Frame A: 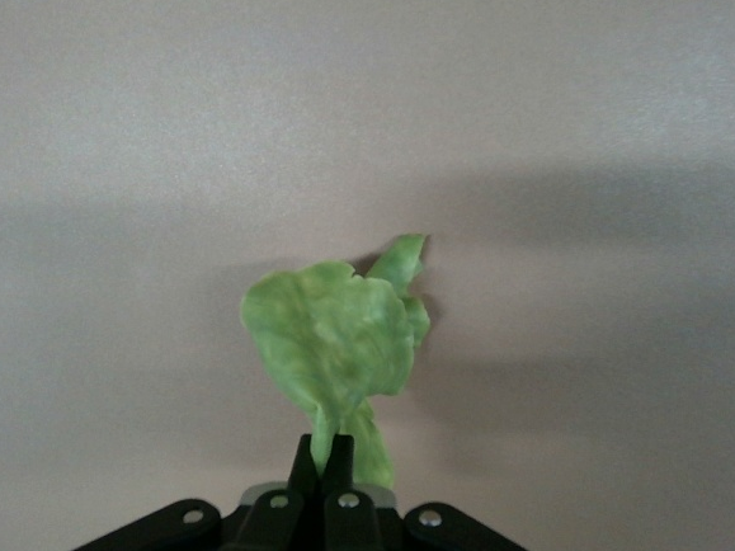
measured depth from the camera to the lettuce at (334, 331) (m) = 0.151
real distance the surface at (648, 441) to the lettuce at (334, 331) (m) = 0.164
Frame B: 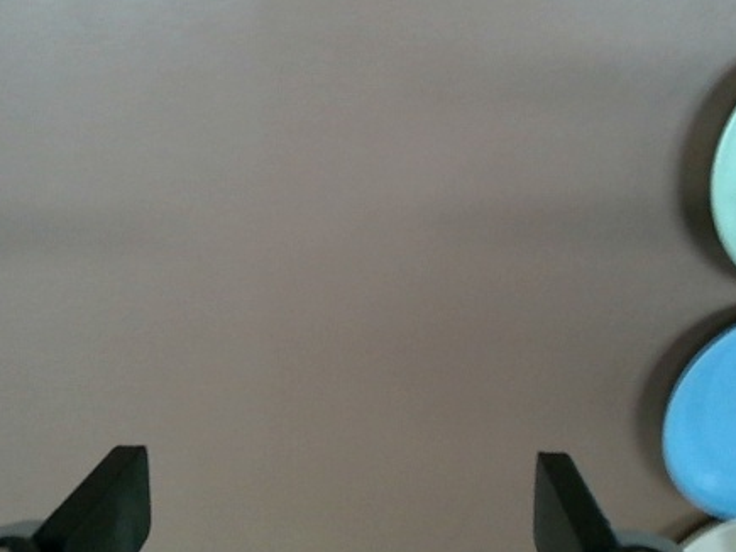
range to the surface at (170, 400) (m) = 0.534
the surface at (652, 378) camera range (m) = 0.538
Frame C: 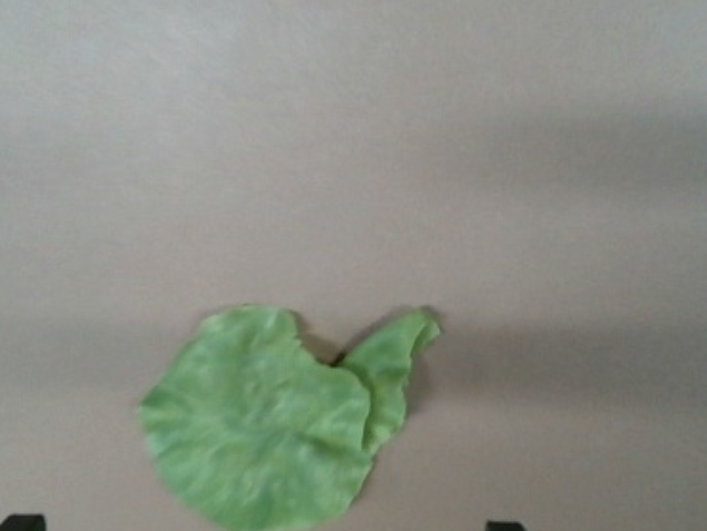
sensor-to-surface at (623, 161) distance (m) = 0.299
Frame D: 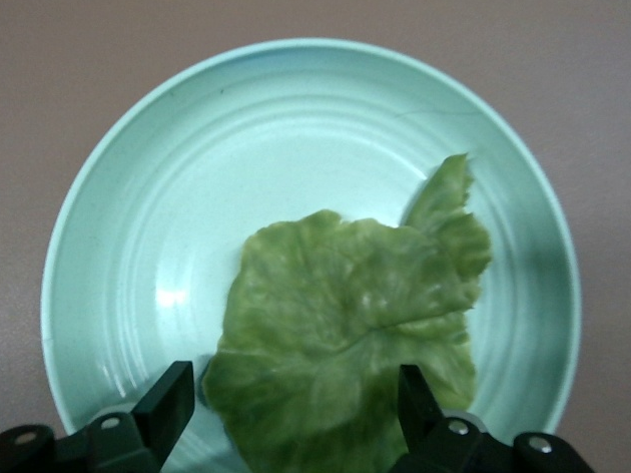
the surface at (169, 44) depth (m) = 0.180
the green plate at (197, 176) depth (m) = 0.162
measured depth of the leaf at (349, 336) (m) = 0.150
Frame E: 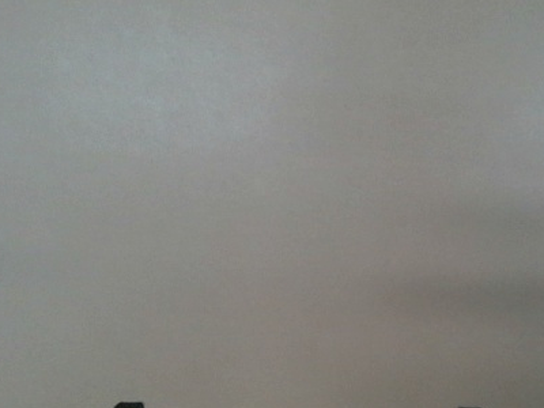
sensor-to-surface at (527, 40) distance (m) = 0.575
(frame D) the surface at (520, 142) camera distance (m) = 0.159
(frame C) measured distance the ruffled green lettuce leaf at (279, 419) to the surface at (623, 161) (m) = 0.180
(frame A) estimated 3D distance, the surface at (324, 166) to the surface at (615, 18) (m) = 0.123
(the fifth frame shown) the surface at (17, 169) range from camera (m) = 0.677
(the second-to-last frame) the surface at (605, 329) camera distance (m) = 0.173
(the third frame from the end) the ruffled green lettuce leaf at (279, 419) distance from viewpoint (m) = 0.329
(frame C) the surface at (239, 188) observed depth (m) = 0.315
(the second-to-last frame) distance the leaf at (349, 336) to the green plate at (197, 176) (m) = 0.090
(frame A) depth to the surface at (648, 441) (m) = 0.221
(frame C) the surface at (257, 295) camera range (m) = 0.325
